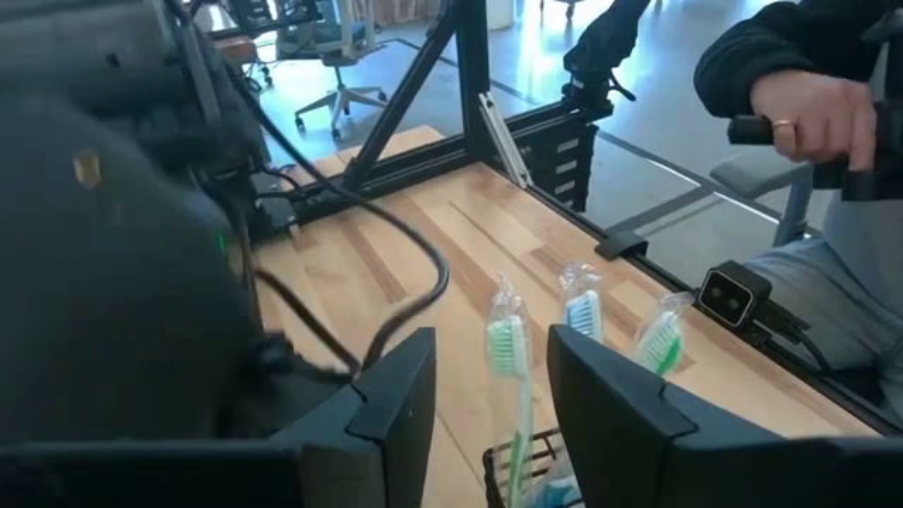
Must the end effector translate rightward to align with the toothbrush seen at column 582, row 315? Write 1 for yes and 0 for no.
1
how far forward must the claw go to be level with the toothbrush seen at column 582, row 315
approximately 98 millimeters
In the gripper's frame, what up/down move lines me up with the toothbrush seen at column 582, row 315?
44 millimeters down
